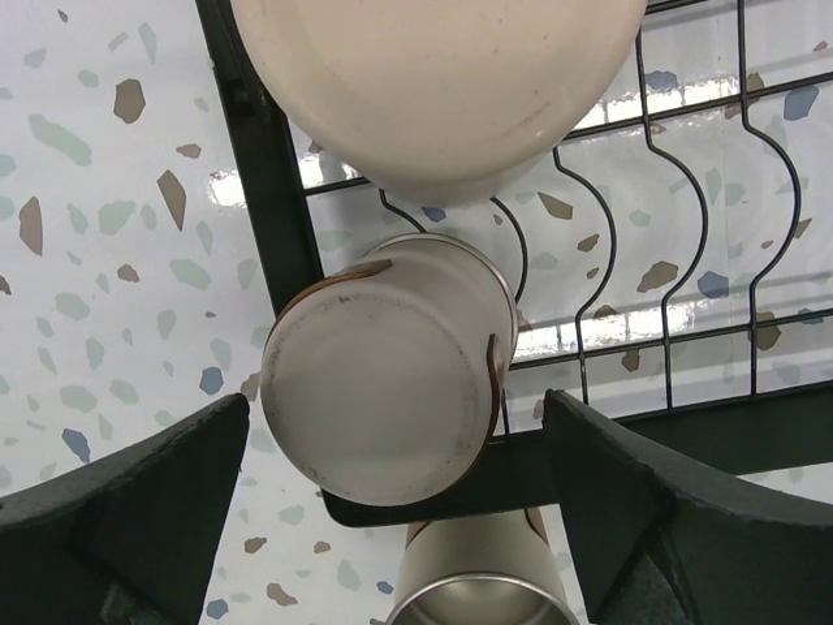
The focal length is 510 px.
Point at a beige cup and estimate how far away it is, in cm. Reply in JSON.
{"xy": [473, 569], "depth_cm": 18.5}
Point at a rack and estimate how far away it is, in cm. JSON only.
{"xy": [788, 423], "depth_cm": 19.4}
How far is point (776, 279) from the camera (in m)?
0.225
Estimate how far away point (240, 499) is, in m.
0.274
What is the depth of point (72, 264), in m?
0.246
